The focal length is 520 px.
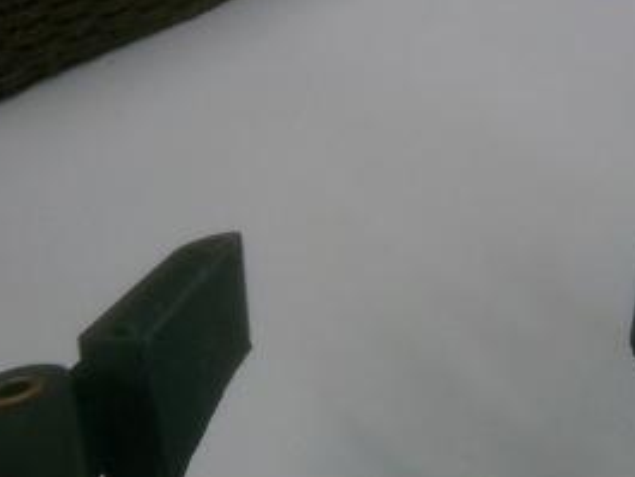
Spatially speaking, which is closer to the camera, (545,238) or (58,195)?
(545,238)

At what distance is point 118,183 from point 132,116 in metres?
0.056

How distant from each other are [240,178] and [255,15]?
0.547ft

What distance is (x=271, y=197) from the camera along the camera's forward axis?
10.43 inches

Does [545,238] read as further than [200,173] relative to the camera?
No

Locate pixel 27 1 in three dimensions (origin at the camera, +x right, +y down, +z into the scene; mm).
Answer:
(-167, -139, 325)

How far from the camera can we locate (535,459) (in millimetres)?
170

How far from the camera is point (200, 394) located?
0.279 feet

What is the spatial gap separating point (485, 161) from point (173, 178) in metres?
0.162

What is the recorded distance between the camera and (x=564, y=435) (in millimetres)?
172

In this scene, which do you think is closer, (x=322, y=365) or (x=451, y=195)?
(x=322, y=365)

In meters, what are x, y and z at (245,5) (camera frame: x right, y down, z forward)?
(-0.052, -0.172, 0.390)

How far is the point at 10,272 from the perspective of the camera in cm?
25.8

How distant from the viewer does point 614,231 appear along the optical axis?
0.221 meters

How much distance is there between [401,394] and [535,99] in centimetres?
19.2

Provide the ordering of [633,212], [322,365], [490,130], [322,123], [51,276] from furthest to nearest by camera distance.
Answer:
[322,123] → [490,130] → [51,276] → [633,212] → [322,365]

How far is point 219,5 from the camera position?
0.395 m

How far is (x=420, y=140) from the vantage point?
0.276 m

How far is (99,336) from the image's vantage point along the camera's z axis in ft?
0.233

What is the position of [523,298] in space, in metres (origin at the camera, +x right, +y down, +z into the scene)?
(0.086, 0.025, 0.208)

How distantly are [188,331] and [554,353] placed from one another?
159 mm

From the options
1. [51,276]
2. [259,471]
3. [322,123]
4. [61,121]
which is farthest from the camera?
[61,121]
